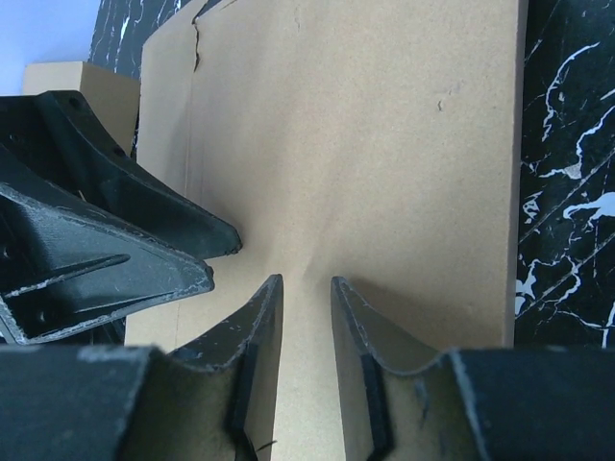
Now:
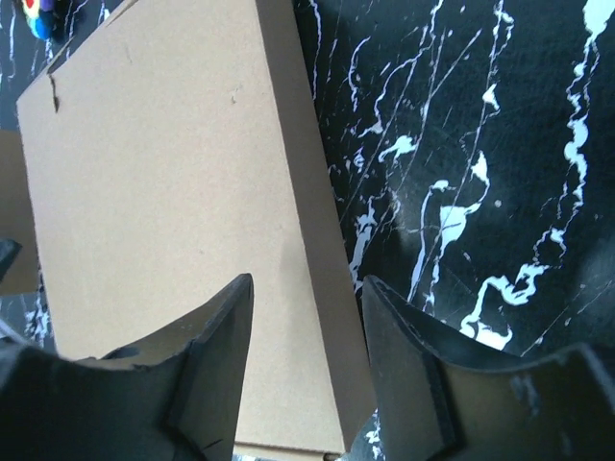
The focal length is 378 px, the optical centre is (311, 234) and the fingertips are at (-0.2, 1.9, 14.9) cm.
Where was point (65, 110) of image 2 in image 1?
[204, 71]
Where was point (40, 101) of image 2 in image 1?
[177, 53]
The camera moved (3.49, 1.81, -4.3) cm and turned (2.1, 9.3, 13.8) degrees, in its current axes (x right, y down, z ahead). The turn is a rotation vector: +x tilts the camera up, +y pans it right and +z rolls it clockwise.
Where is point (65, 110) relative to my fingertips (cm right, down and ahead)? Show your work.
Match in image 1: (204, 71)
Lens distortion: too large to triangulate
Depth by eye ≈ 25.6 cm
Right of the camera ≈ -16.9 cm
Down from the camera ≈ -8.5 cm
Offset = (right, down, depth) - fingertips = (-16.9, -8.5, 25.6) - (-0.2, 1.9, 14.9) = (-16.7, -10.4, 10.7) cm
Is that point where the fingertips would close? no
